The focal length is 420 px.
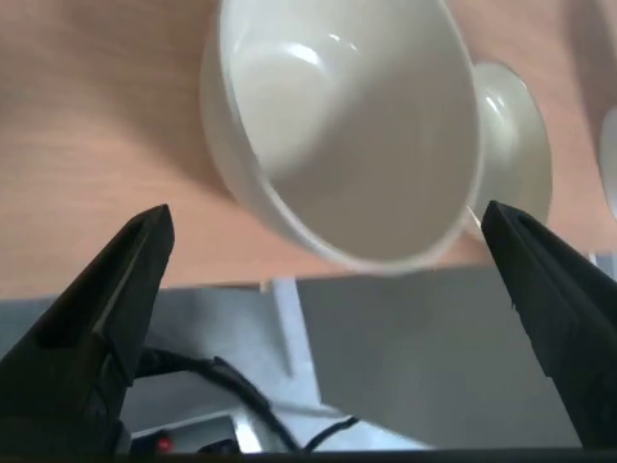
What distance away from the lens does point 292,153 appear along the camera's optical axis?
0.691ft

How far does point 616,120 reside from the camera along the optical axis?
51.1 cm

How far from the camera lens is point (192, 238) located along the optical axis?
17.1 centimetres

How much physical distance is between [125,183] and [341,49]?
0.130 m

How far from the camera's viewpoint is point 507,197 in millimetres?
336

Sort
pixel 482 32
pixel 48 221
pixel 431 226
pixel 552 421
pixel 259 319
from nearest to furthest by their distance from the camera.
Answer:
pixel 48 221
pixel 431 226
pixel 482 32
pixel 552 421
pixel 259 319

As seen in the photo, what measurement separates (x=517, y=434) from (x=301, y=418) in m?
0.650

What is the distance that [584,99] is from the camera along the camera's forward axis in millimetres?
494

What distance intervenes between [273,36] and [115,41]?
0.074m

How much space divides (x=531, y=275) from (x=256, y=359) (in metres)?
1.017

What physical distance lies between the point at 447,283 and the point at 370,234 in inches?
20.42

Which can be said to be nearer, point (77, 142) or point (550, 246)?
point (550, 246)

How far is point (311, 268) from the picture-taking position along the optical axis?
0.215 meters

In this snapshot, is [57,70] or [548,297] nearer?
[548,297]

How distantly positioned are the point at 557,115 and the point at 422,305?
0.380m

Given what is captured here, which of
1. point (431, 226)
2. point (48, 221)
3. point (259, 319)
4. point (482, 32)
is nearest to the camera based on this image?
point (48, 221)

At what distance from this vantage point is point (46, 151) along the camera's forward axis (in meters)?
0.142

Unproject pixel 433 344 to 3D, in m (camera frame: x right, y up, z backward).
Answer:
(0.211, -0.190, -0.710)

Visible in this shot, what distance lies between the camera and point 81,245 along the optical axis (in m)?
0.146

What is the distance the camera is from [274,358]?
108.4 centimetres

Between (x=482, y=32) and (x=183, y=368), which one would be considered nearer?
(x=482, y=32)

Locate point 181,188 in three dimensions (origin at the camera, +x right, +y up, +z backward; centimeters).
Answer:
(-5.2, 1.8, -17.1)

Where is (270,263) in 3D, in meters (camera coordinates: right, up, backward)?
(-0.018, -0.015, -0.194)
